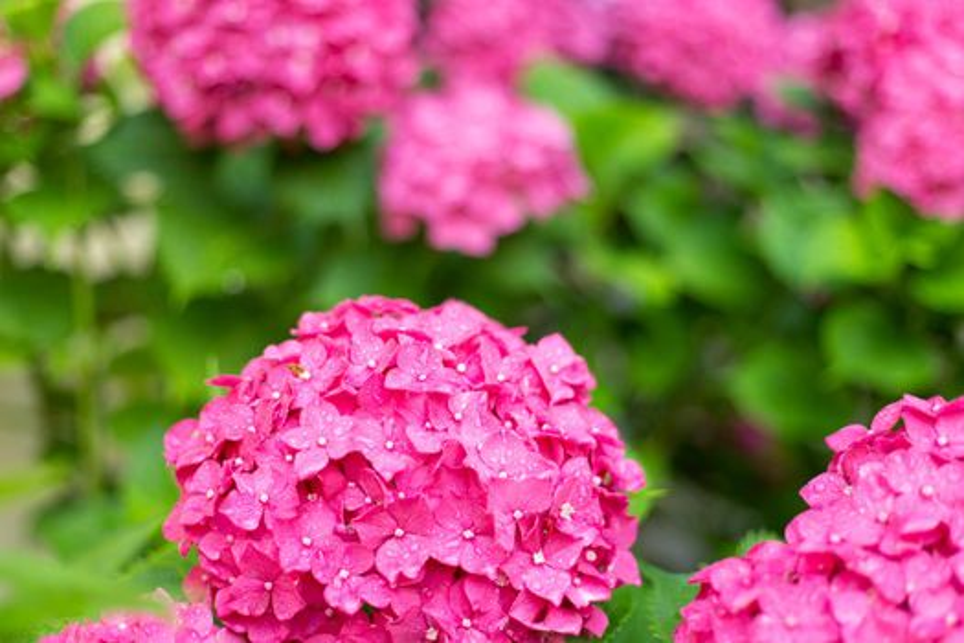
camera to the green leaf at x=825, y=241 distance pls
The green leaf at x=825, y=241 has a depth from the camera of 1.255 m.
